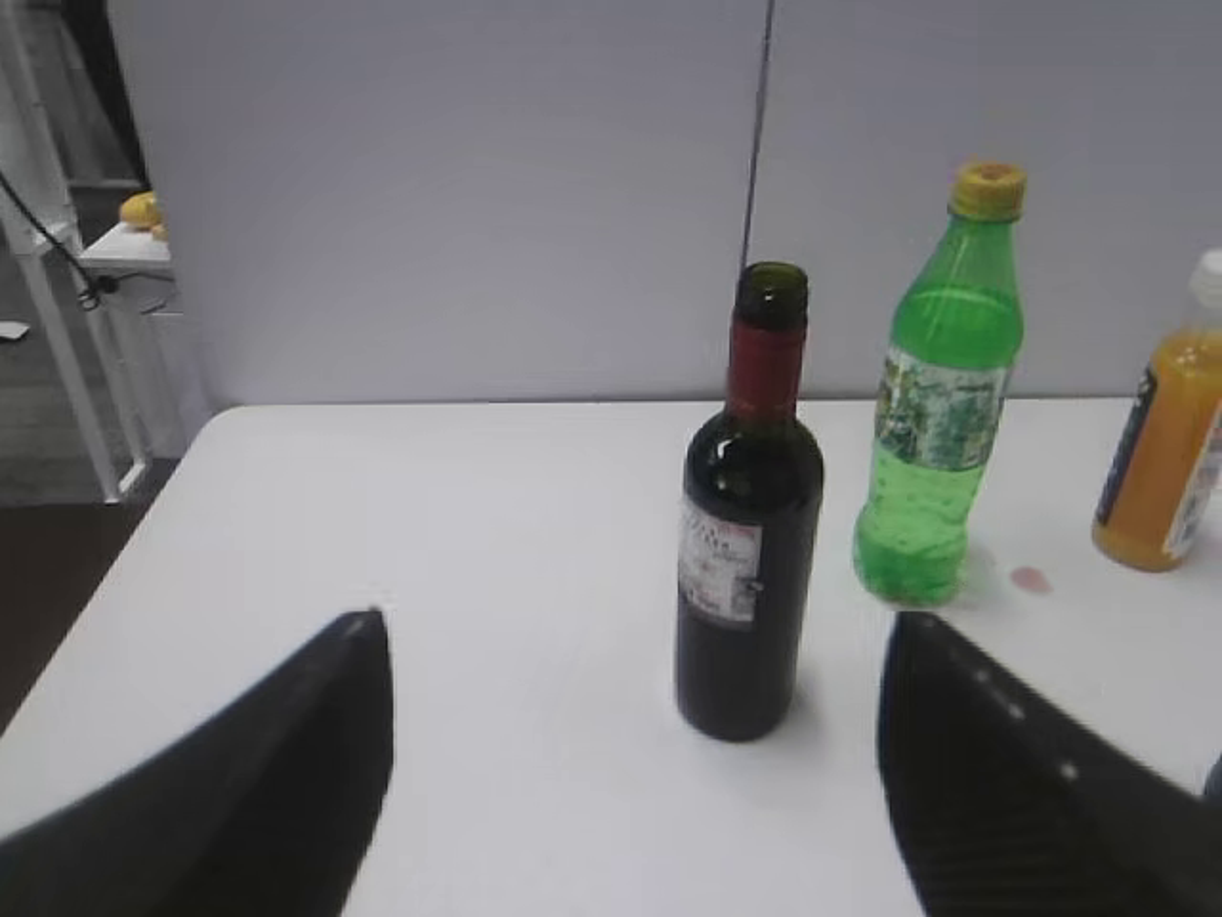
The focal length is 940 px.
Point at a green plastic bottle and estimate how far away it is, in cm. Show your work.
Location: (936, 394)
Edge pixels: (886, 602), (1001, 164)
Size in the image = √((1001 - 886)² + (602 - 164)²) = 453 px
Real size ≈ 24.0 cm
Depth = focal length · real size / size in the image = 940 · 24.0 / 453 = 49.8 cm
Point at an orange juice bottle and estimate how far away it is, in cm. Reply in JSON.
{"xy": [1165, 449], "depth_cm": 52.7}
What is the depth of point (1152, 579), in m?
0.551
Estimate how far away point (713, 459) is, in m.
0.383
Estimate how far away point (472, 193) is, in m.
0.645
